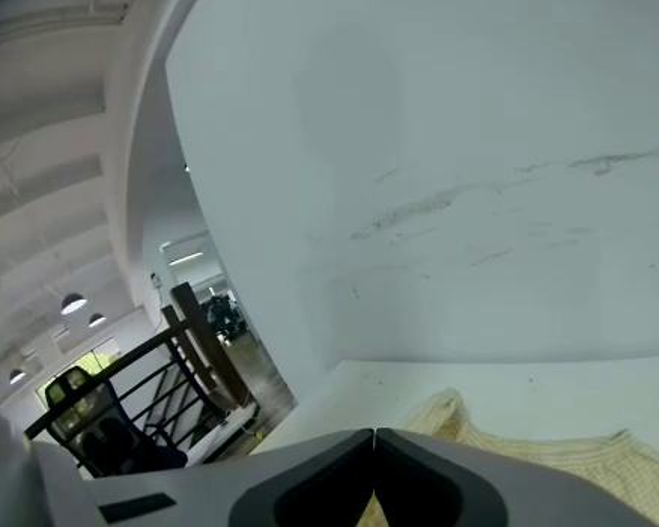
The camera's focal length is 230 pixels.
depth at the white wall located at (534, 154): 218 millimetres
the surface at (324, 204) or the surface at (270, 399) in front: the surface at (324, 204)
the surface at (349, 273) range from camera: 479 millimetres
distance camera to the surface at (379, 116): 351 millimetres
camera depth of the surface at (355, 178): 412 millimetres
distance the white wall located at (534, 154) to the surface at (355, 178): 286 millimetres
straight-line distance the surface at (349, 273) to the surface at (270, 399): 2247 millimetres
